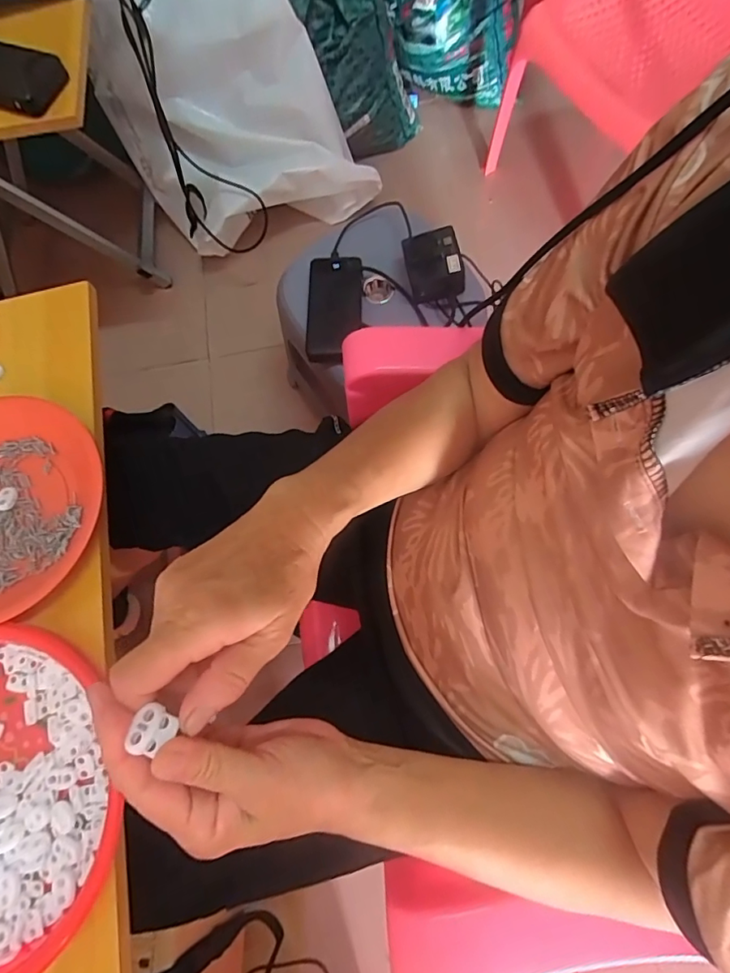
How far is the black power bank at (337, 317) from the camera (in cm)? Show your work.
Endpoints: (337, 255), (332, 365)
Real size ≈ 15.6 cm
Size in pixels = √((337 - 332)² + (365 - 255)²) = 110 px
Focal length ≈ 490 px
Depth = focal length · real size / size in pixels = 490 · 15.6 / 110 = 69.5 cm
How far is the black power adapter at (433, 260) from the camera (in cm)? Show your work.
Endpoints: (429, 231), (449, 301)
Real size ≈ 10.1 cm
Size in pixels = √((449 - 429)² + (301 - 231)²) = 73 px
Depth = focal length · real size / size in pixels = 490 · 10.1 / 73 = 67.8 cm
